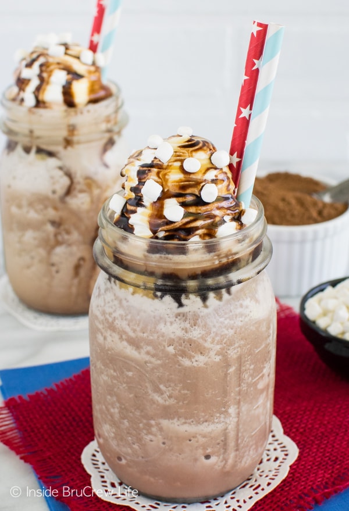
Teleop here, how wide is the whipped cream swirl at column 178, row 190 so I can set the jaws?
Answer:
6.0cm
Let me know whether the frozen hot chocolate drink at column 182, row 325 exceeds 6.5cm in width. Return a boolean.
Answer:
True
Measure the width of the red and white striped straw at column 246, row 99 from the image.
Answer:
0.7cm
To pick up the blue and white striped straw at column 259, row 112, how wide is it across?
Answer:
0.7cm
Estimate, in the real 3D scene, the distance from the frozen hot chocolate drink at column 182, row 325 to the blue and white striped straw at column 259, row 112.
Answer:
10.4cm
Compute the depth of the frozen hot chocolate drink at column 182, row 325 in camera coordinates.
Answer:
48.2cm
